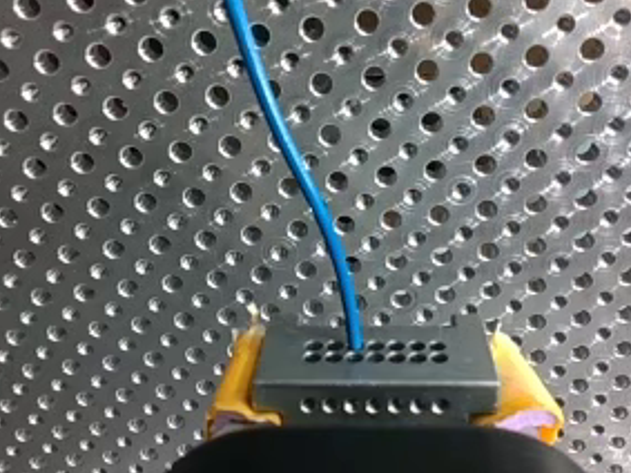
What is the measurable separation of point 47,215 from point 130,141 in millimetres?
53

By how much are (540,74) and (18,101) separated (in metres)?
0.198

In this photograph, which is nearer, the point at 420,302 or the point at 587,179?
the point at 587,179

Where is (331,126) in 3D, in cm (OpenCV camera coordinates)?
(0.6, -4.3, 26.6)

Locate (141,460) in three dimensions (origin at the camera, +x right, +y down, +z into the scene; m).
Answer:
(-0.091, 0.118, 0.358)

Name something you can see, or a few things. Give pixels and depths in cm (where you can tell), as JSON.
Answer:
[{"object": "table", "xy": [616, 197], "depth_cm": 26.8}, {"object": "connector", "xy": [375, 362]}, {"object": "blue cable", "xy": [290, 141]}]

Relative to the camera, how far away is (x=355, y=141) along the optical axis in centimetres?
26.6

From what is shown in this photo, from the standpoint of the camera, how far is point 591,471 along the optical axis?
1.116 feet

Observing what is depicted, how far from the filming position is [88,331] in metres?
0.320

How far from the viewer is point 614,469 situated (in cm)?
34.3

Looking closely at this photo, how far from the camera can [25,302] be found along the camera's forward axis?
315 millimetres

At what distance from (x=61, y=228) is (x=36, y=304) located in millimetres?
44

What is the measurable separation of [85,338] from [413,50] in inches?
7.82

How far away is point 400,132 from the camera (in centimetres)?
26.3

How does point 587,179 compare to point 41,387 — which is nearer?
point 587,179

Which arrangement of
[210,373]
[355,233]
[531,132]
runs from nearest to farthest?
[531,132], [355,233], [210,373]

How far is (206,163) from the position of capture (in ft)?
0.905

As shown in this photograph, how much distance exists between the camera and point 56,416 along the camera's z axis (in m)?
0.346
